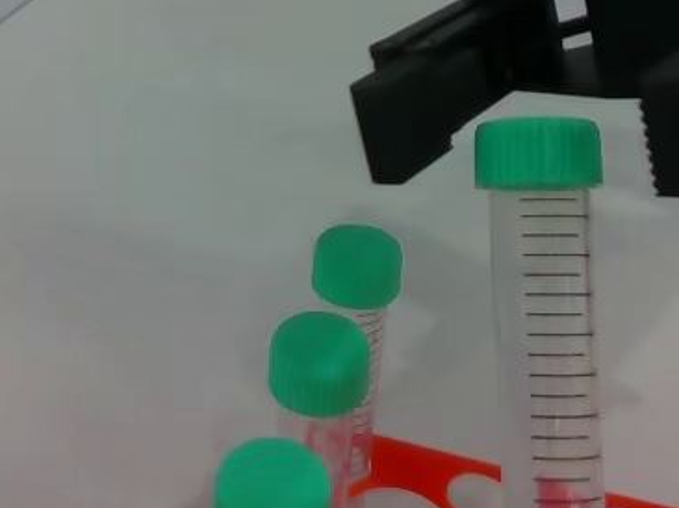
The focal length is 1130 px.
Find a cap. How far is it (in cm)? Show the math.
Pixel: (320, 355)
Opposite edges: (319, 314), (319, 416)
Span in pixels = 416 - 314 = 102 px
Real span ≈ 2.1 cm
Distance from the camera = focal length · real span / span in pixels = 1130 · 2.1 / 102 = 23.3 cm
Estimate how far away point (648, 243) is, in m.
0.49
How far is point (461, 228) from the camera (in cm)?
48.7
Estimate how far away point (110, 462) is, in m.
0.36
